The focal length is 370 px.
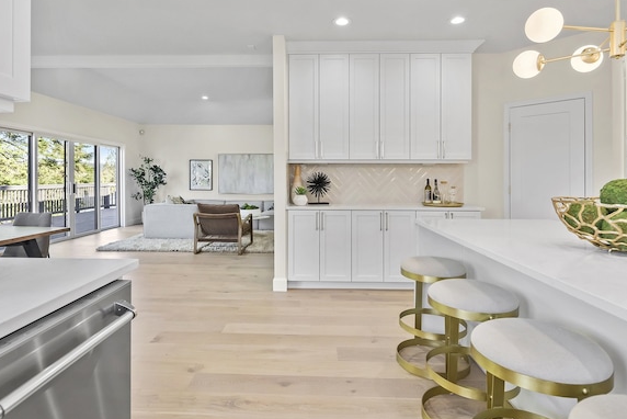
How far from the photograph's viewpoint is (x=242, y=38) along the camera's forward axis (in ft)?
12.5

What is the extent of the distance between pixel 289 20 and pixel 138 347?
301 cm

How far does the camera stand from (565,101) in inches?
153

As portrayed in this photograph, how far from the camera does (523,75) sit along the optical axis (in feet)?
7.14

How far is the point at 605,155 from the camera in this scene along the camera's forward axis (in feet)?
12.1

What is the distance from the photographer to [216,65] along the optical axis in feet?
14.2

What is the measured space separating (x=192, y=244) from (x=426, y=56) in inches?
186

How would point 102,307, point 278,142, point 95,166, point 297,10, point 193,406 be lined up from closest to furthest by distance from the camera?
1. point 102,307
2. point 193,406
3. point 297,10
4. point 278,142
5. point 95,166

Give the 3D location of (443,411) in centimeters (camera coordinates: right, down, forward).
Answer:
(63, 98, 184)

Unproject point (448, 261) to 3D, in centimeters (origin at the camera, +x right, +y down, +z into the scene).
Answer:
(83, 32, 230)

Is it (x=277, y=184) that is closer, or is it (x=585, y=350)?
(x=585, y=350)

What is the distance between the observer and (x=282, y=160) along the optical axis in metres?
3.84

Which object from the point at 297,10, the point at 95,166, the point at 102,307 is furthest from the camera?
the point at 95,166

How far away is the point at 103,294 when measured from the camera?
1012 mm

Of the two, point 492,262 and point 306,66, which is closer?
point 492,262

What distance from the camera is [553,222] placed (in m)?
2.40

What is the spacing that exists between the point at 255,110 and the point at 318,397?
7.24 metres

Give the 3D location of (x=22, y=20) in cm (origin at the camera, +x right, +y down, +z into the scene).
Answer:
(-82, -53, 100)

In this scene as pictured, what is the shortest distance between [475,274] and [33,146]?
688 centimetres

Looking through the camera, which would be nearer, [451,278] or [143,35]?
[451,278]

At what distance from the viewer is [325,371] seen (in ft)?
7.30

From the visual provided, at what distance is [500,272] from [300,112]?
8.65 ft

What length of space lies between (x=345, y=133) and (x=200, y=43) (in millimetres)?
1858
